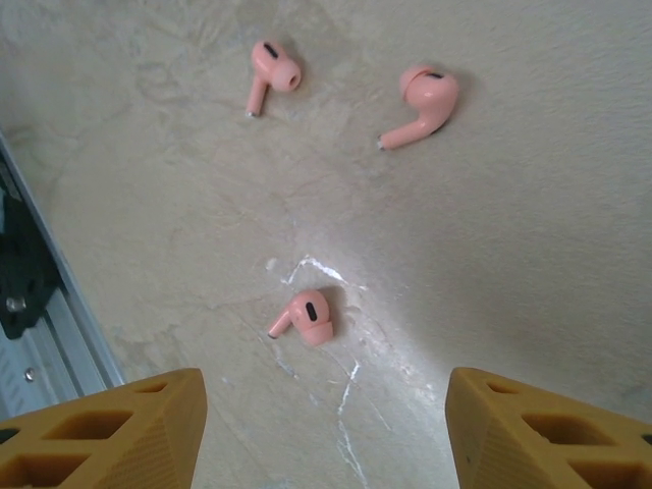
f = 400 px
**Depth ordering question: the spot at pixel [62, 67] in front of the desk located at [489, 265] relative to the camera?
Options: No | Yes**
No

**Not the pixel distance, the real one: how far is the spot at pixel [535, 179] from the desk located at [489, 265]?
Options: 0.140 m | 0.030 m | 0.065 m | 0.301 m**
0.030 m

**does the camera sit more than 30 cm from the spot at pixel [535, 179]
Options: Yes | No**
No

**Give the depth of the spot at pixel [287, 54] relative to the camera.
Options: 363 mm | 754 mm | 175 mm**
175 mm

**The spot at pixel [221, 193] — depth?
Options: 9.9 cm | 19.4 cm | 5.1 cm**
19.4 cm

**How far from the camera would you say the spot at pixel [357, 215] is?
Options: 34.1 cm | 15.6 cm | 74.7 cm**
15.6 cm

